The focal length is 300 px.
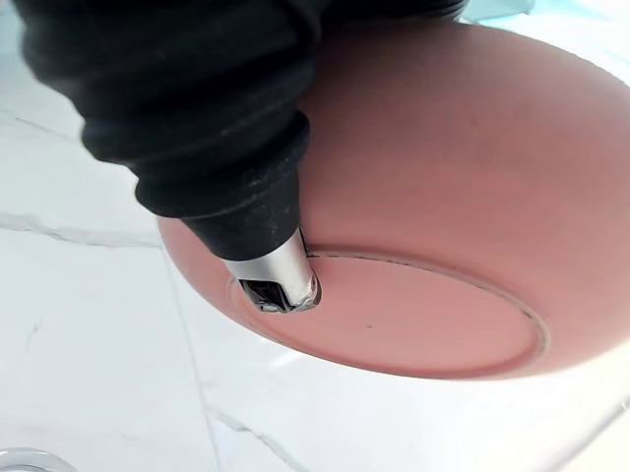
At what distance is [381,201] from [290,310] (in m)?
0.048

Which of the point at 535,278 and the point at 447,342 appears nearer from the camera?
the point at 535,278

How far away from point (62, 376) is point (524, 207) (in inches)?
17.63

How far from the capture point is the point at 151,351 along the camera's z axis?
1.220ft

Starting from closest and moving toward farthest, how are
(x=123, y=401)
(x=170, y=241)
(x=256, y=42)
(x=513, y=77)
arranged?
1. (x=256, y=42)
2. (x=513, y=77)
3. (x=170, y=241)
4. (x=123, y=401)

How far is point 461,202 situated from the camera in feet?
0.264

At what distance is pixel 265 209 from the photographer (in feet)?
0.227

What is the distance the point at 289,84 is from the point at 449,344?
0.450ft

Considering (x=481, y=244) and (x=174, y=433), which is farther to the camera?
(x=174, y=433)

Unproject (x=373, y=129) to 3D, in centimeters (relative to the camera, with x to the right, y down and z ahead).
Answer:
(1.8, -3.2, 8.0)

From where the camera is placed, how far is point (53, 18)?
39 millimetres

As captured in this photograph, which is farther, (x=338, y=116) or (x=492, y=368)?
(x=492, y=368)

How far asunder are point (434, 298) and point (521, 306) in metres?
0.027

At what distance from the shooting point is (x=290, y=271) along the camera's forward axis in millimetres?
89

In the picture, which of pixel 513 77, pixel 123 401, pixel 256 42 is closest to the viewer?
pixel 256 42

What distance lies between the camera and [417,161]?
0.257 ft

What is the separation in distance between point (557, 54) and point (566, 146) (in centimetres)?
2.2

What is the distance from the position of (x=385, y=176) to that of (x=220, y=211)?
0.046m

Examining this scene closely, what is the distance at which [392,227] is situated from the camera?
0.087 meters

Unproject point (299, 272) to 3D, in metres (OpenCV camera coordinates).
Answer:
(-0.002, 0.008, 0.093)

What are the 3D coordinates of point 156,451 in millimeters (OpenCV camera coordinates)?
(-187, 254, 366)

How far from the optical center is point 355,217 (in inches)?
3.48

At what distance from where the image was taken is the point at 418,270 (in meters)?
0.097
